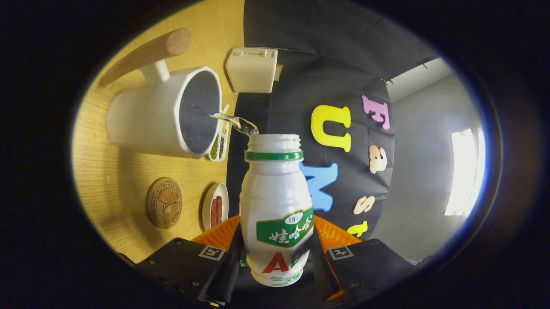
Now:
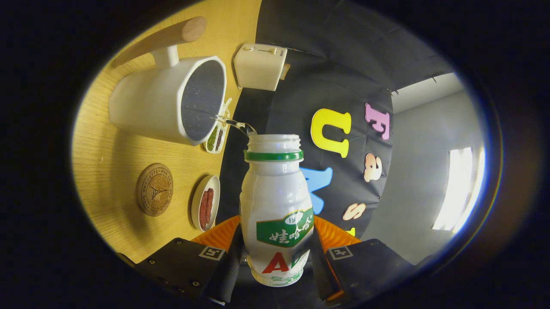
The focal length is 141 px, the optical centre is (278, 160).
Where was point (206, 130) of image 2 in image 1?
[207, 141]
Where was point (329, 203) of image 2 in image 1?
[338, 199]
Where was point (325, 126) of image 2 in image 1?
[325, 122]
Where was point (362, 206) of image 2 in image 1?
[372, 198]
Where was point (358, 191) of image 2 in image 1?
[366, 183]
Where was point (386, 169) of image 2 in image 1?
[390, 159]
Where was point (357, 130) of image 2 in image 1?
[357, 123]
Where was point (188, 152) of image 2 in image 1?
[192, 164]
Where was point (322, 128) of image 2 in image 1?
[322, 125]
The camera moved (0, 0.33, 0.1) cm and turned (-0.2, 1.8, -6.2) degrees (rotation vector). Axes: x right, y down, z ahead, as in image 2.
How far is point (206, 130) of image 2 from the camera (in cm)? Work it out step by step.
Match in image 1: (207, 141)
Lens distortion: too large to triangulate
Depth ≈ 9.9 cm
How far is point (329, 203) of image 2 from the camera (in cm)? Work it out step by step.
Match in image 1: (338, 199)
Lens distortion: too large to triangulate
Depth ≈ 88.9 cm
